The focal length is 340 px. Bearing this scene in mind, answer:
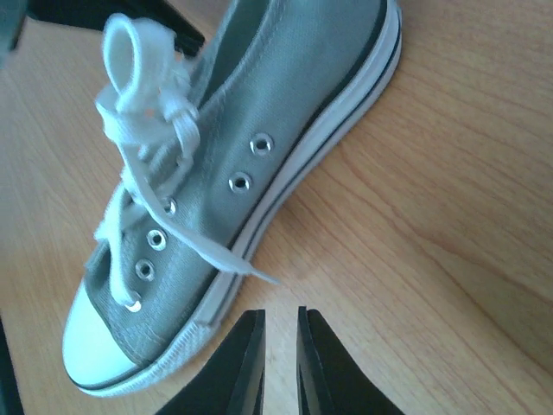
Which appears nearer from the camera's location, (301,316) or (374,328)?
(301,316)

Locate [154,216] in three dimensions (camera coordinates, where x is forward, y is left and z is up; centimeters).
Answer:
(12.7, 4.6, -0.4)

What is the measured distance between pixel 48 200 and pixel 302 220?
273 millimetres

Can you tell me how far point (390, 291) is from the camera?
0.454ft

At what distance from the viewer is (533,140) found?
0.391 feet

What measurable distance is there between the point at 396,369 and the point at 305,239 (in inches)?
2.62

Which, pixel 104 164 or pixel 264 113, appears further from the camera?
pixel 104 164

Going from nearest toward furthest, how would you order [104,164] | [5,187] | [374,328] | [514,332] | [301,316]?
[301,316] → [514,332] → [374,328] → [104,164] → [5,187]

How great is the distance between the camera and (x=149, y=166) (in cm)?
13.6

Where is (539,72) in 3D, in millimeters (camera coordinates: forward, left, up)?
(121, -95, 49)

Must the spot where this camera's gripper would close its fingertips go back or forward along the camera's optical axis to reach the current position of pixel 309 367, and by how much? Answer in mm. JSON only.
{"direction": "back", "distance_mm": 29}

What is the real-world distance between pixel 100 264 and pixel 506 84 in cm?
19.8

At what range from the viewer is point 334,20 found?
11.4 centimetres

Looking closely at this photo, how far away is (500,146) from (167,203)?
13.1cm

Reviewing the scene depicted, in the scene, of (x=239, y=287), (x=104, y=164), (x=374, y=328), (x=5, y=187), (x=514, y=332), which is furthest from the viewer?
(x=5, y=187)

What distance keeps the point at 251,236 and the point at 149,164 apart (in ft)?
0.179

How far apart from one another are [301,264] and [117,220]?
0.276 feet

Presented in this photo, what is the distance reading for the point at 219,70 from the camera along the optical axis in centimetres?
13.1

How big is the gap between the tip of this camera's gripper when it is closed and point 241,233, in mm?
62

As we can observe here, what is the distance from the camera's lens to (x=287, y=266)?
16.6cm

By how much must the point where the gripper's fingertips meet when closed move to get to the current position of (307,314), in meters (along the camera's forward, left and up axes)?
(-0.008, -0.007, 0.006)

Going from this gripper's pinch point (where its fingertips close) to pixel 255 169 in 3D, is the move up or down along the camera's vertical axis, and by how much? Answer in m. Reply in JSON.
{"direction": "up", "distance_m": 0.049}

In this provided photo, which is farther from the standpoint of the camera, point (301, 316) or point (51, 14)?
point (51, 14)

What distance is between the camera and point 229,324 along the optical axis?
0.588ft

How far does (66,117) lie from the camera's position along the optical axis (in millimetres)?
322

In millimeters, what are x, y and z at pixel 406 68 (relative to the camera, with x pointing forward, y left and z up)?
(148, -57, 61)

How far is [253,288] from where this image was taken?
175 millimetres
